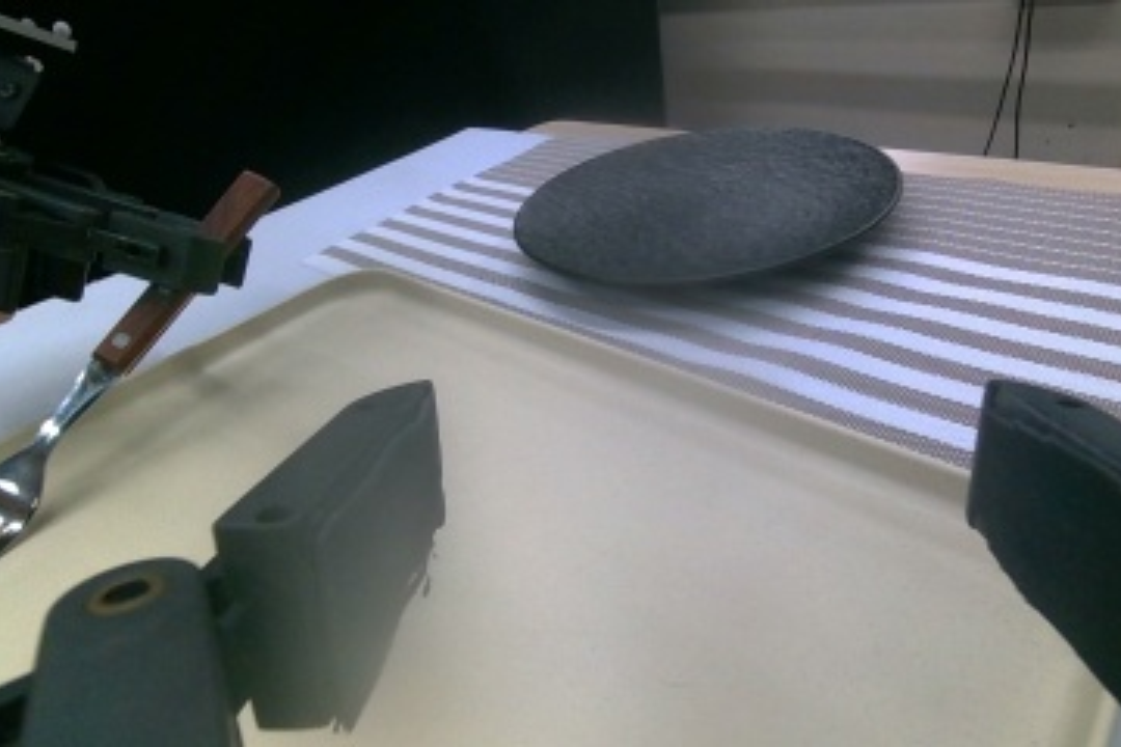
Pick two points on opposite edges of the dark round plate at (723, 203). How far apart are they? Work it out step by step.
Actual span ≈ 19.9 cm
Edges: (514, 227), (898, 185)
Span in pixels = sqrt((898 - 514)^2 + (227 - 185)^2) = 386 px
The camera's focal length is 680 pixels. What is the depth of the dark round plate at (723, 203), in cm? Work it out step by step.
Depth = focal length * actual span / span in pixels = 680 * 19.9 / 386 = 35.1 cm
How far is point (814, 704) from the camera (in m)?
0.15
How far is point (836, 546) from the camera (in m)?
0.19
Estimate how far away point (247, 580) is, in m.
0.06
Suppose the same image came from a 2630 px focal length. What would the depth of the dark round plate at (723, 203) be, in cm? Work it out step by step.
Depth = focal length * actual span / span in pixels = 2630 * 19.9 / 386 = 135.6 cm
